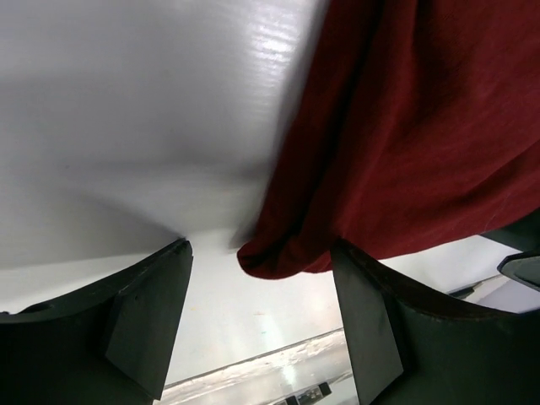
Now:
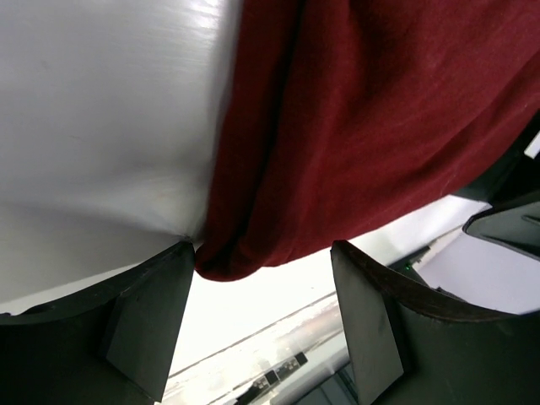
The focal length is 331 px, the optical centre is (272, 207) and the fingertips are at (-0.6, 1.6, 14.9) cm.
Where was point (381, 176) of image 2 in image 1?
[426, 198]
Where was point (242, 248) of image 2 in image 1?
[292, 246]
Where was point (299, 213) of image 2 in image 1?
[345, 222]
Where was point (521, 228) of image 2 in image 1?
out of view
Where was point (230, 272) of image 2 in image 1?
[276, 269]
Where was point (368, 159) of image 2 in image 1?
[414, 180]
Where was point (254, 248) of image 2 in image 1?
[305, 246]
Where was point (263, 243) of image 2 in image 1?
[316, 242]
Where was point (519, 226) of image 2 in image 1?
out of view
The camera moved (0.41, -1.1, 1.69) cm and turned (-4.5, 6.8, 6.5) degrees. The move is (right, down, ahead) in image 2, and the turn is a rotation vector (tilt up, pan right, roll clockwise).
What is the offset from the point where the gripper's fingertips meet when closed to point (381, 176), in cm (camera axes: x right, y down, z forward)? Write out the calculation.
Match in image 1: (426, 198)
Lens distortion: small
Corrected for the turn = (426, 198) rotated by (4.5, -6.8, -6.5) degrees = (378, 158)
Disparity in y = 158 - 176 = -18 px
Pixels from centre = 158 - 207 = -49 px
Depth = (focal length * move down - pixels from centre * move ahead) / disparity = (331 * (-1.1) - (-49) * 1.69) / (-18) = (-364.1 - (-82.81)) / (-18) = -281.29 / (-18) = 15.6 cm
Right of the camera = (x - centre x) * depth / focal length = (381 - 272) * 15.6 / 331 = 5.1 cm
Down from the camera = (y - centre y) * depth / focal length = (176 - 207) * 15.6 / 331 = -1.5 cm
Offset = (right, down, depth) - fingertips = (5.1, -1.5, 15.6) - (-0.6, 1.6, 14.9) = (5.7, -3.1, 0.7) cm
Between the fingers? no
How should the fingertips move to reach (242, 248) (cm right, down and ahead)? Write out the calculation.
Match in image 1: (292, 246)
Lens distortion: small
Corrected for the turn = (292, 246) rotated by (4.5, -6.8, -6.5) degrees = (256, 220)
Disparity in y = 220 - 248 = -28 px
Pixels from centre = 220 - 207 = 13 px
Depth = (focal length * move down - pixels from centre * move ahead) / disparity = (331 * (-1.1) - 13 * 1.69) / (-28) = (-364.1 - 21.97) / (-28) = -386.07 / (-28) = 13.8 cm
Right of the camera = (x - centre x) * depth / focal length = (242 - 272) * 13.8 / 331 = -1.3 cm
Down from the camera = (y - centre y) * depth / focal length = (248 - 207) * 13.8 / 331 = 1.7 cm
Offset = (right, down, depth) - fingertips = (-1.3, 1.7, 13.8) - (-0.6, 1.6, 14.9) = (-0.7, 0.1, -1.1) cm
Between the fingers? yes
